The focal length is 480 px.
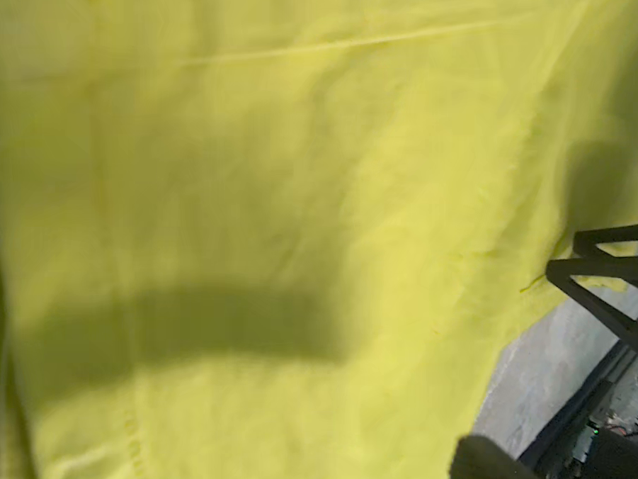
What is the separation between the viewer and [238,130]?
0.109 metres

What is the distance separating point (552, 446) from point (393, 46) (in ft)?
1.623

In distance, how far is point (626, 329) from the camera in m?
0.374

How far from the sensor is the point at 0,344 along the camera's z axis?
0.105m

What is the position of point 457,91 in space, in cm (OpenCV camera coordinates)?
(4.7, -5.0, 17.7)

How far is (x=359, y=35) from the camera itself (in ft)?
0.417

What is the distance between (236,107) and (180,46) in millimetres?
19

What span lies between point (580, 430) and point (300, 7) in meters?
0.574

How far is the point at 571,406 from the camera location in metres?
0.574

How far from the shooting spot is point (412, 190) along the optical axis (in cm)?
16.4

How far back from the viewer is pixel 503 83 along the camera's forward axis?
0.221 meters

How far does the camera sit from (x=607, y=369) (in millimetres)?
646

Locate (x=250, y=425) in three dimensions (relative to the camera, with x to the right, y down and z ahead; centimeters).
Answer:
(-2.0, 4.6, 13.3)

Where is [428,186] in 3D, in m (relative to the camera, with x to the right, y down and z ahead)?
(0.035, -0.018, 0.173)

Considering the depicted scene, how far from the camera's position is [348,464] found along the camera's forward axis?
0.169m
